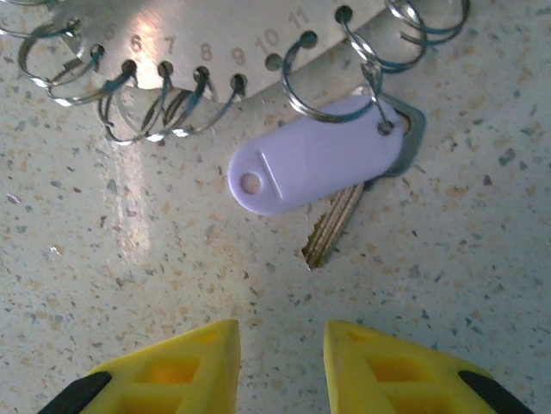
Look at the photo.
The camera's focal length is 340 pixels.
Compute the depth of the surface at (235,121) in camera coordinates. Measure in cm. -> The z-distance from the camera to the surface at (235,121) is 9.5 centimeters.
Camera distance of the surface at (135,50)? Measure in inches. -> In this image, the depth of the surface at (135,50) is roughly 3.7 inches.
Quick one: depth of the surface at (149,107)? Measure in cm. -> The surface at (149,107) lies at roughly 9.6 centimeters from the camera.
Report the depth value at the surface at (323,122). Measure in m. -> The surface at (323,122) lies at roughly 0.092 meters from the camera.
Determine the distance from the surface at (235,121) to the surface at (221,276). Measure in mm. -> A straight line from the surface at (235,121) to the surface at (221,276) would be 47 millimeters long.
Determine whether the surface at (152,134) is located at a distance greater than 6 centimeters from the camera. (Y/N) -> Y.
